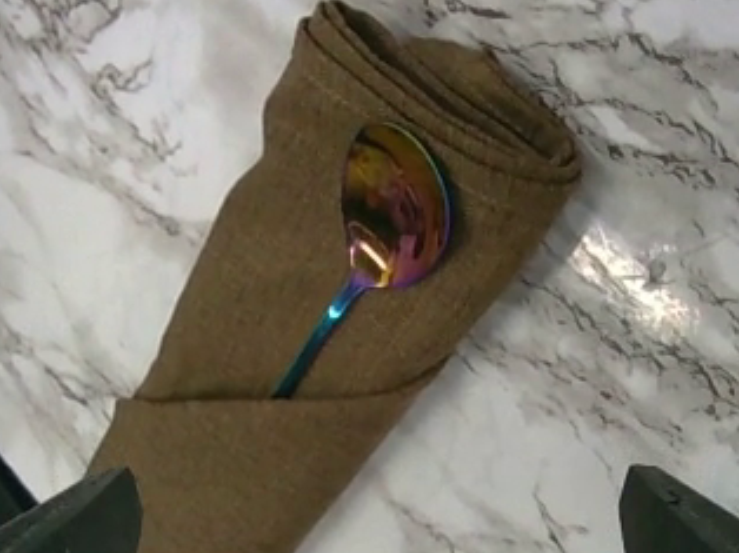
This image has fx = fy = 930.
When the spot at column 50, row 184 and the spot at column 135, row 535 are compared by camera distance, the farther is the spot at column 50, row 184.
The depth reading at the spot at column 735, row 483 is 0.24m.
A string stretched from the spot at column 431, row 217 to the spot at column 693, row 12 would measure 0.08m.
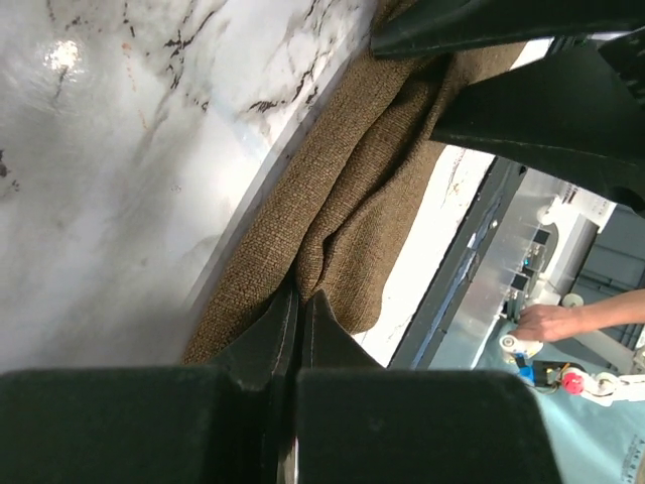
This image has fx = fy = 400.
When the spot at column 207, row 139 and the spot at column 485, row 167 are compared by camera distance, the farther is the spot at column 485, row 167.
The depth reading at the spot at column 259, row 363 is 0.08m.
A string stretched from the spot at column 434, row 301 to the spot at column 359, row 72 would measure 0.27m.
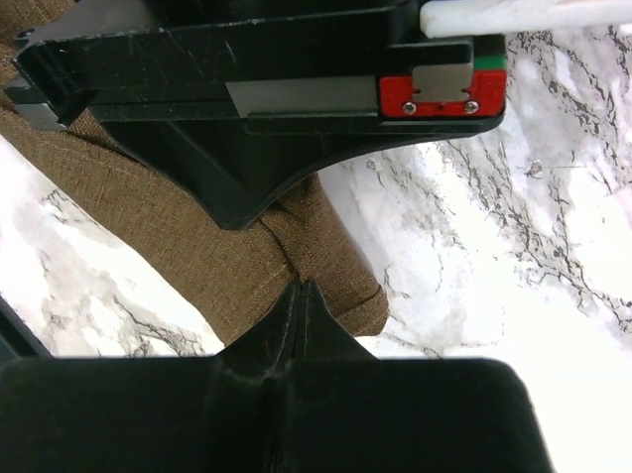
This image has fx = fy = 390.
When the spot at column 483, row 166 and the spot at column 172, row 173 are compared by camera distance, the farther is the spot at column 483, row 166.
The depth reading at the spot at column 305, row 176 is 0.12m.
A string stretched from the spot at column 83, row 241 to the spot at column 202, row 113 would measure 0.15m.
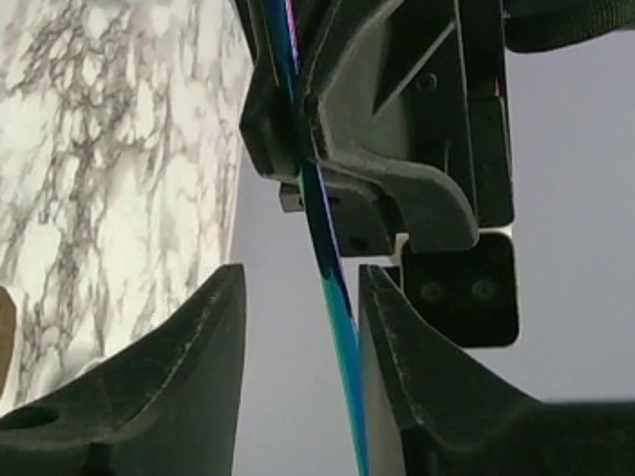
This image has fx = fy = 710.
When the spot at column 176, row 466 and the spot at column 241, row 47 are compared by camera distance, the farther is the spot at column 241, row 47.
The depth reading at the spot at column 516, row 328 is 0.25m.
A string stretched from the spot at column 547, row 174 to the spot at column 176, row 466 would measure 0.79m.
